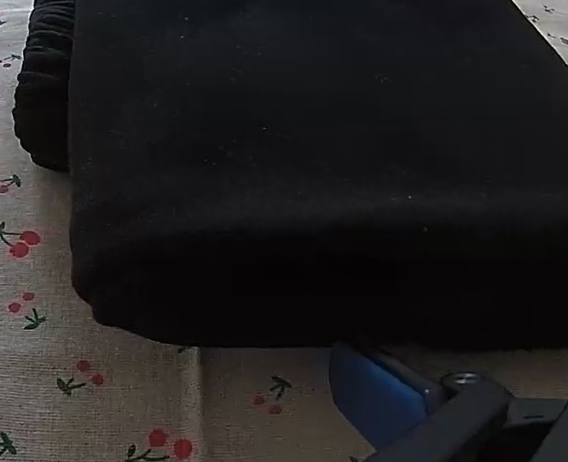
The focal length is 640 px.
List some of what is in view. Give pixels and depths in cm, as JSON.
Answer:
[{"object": "ruffled waistband", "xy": [45, 67], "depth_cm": 18.1}]

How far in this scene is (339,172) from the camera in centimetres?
15.8

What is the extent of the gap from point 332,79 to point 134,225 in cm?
8.7

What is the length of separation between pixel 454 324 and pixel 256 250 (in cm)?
7.2

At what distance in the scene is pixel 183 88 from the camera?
0.536 feet

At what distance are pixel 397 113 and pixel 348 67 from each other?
0.081ft

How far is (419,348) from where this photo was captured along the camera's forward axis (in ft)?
0.600

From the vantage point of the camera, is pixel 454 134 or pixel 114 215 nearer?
pixel 114 215

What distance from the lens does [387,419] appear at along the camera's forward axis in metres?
0.118

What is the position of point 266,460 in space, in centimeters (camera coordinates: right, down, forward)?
(-0.3, 6.2, 16.6)

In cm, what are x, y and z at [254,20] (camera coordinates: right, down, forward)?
(-0.8, -6.9, 20.2)

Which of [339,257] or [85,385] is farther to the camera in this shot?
[85,385]

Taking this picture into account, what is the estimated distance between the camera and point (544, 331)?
189 millimetres

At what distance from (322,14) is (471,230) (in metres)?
0.105

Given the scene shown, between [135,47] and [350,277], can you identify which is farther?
[135,47]

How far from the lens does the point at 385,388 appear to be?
4.68 inches

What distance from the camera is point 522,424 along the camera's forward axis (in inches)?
3.70

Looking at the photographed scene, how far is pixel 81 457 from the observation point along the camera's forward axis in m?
0.156
